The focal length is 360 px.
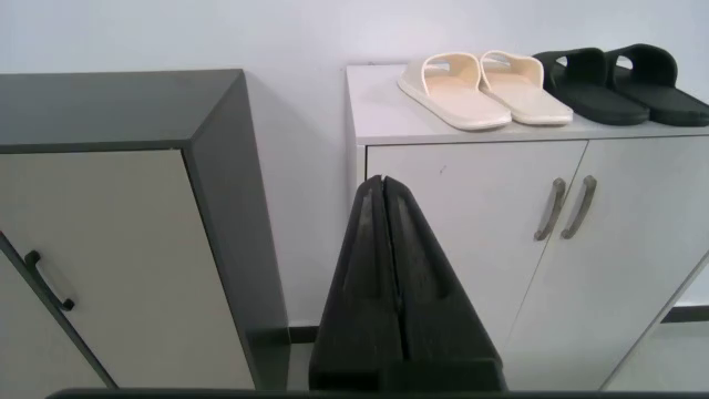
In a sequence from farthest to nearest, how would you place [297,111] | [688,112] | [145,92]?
1. [297,111]
2. [145,92]
3. [688,112]

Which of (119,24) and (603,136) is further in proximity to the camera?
(119,24)

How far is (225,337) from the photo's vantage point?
2.092 ft

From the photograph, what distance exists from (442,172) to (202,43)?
1.614 feet

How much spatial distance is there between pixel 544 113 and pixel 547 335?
1.567ft

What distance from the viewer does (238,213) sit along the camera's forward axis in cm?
60.2

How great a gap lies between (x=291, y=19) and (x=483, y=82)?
0.350m

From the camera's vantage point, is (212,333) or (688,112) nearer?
(688,112)

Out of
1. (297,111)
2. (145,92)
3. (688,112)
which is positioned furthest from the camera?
(297,111)

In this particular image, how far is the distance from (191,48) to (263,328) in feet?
1.869

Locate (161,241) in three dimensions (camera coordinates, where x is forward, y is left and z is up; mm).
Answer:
(491, 259, -48)

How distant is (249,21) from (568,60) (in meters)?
0.527

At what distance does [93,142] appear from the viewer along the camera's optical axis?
0.407 metres

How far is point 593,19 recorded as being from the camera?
2.173ft

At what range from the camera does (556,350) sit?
73.3 cm

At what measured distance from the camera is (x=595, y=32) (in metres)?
0.677

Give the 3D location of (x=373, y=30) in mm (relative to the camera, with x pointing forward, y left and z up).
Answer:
(646, -44, 319)

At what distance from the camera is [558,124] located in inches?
17.12

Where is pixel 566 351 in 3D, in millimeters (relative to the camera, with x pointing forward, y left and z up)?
(740, -458, -307)

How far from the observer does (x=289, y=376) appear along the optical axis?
1065 millimetres

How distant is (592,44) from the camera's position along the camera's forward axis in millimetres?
689

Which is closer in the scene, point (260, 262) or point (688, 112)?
point (688, 112)

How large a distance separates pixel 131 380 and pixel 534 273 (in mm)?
800
